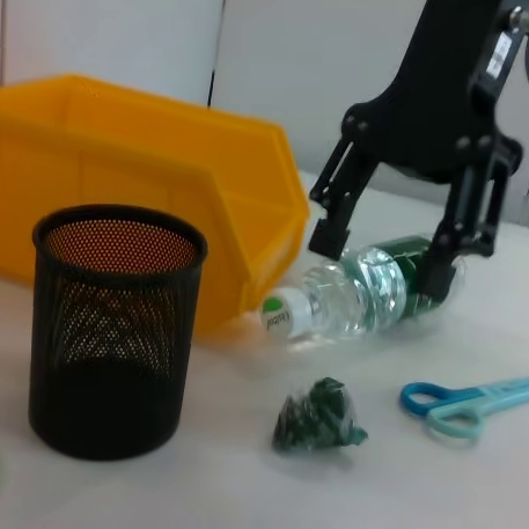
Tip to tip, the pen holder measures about 12.7 centimeters.
